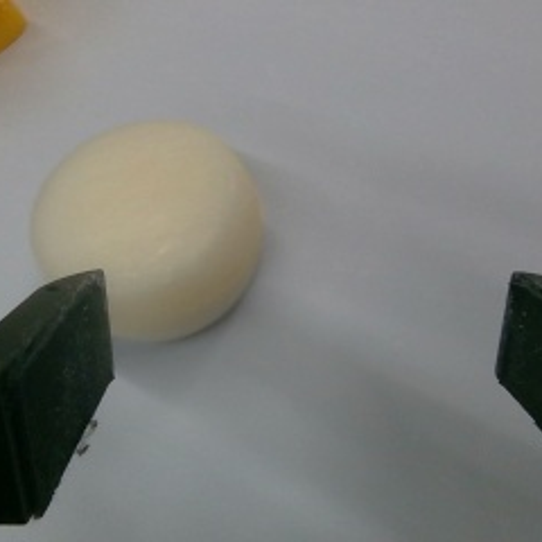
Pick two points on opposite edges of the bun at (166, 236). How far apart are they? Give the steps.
Real span ≈ 6.7 cm
Opposite edges: (68, 156), (240, 296)
Span in pixels = √((240 − 68)² + (296 − 156)²) = 222 px
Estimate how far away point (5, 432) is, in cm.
6.3
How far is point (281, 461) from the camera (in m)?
0.128
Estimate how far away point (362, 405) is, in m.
0.132
